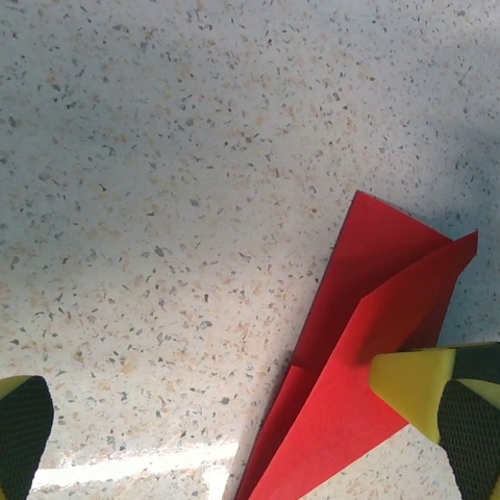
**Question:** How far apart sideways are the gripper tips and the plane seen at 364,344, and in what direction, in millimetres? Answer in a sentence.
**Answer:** In the left-right direction, the plane seen at 364,344 is displaced from the claw by 58 millimetres right.

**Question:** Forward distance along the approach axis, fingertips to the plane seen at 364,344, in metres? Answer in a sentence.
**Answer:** Measured along the approach axis, the fingertips are short of the plane seen at 364,344 by 0.088 metres.

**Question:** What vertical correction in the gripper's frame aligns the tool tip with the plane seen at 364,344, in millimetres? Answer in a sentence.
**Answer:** In the end effector's frame, the vertical correction needed to align with the plane seen at 364,344 is 58 millimetres down.

